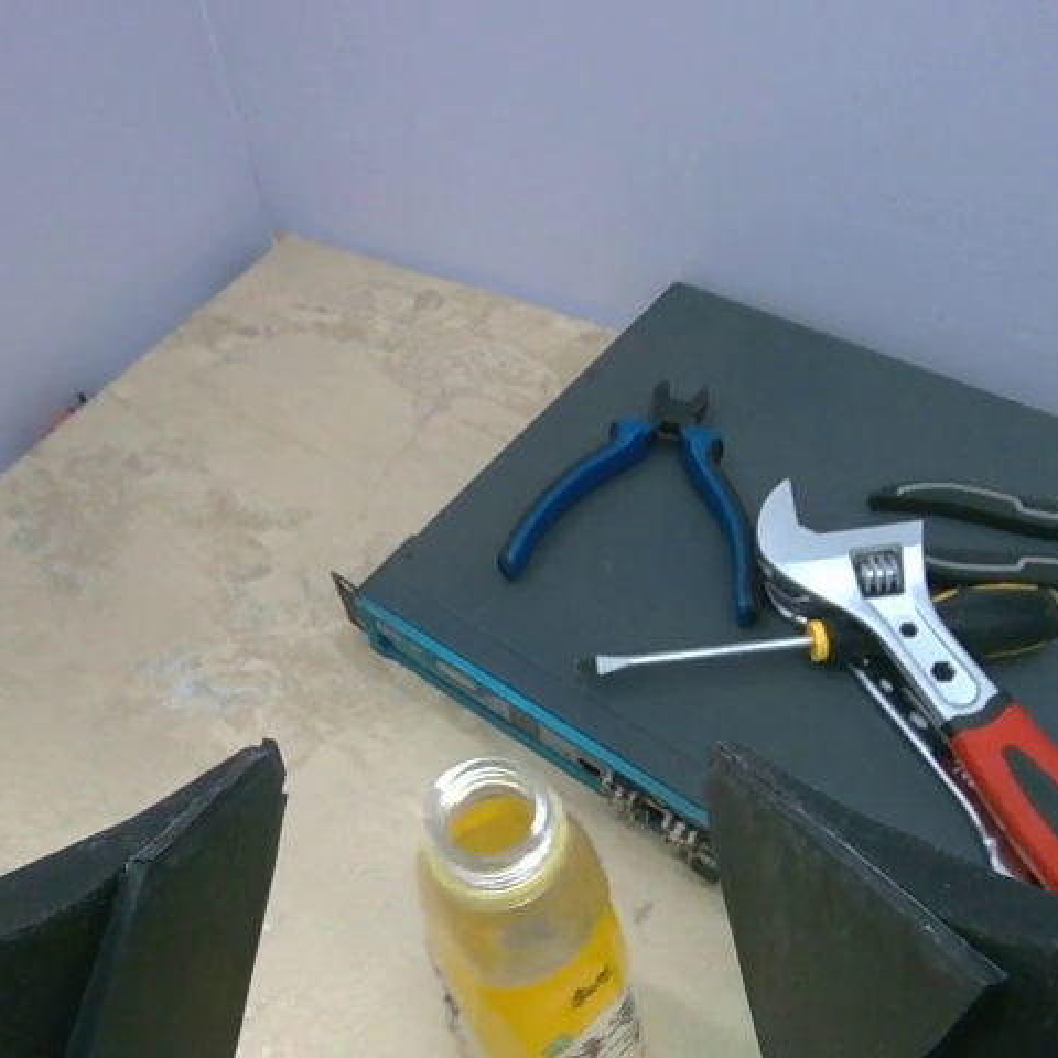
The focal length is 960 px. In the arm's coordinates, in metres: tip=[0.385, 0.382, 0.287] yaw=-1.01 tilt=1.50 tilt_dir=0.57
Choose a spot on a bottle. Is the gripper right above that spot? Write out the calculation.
Bottle: at (527, 946)
Where the gripper would land: (545, 1003)
Error right in the picture: about -0.002 m
Error up in the picture: about 0.007 m
Picture right, in the arm's axes = (cos(yaw), sin(yaw)) = (cos(-1.01), sin(-1.01)) = (0.532, -0.847)
Picture up, in the arm's axes = (-sin(yaw), cos(yaw)) = (0.847, 0.532)
Move = error right * picture right + error up * picture up = -0.002 * (0.532, -0.847) + 0.007 * (0.847, 0.532) = (0.005, 0.005) m
Goal = tip + move = (0.385, 0.382) + (0.005, 0.005) = (0.390, 0.387) m
Length of the move = sqrt(0.005^2 + 0.005^2) = 0.007 m
Lined up (within 0.02 m)? 0.007 < 0.02, so yes
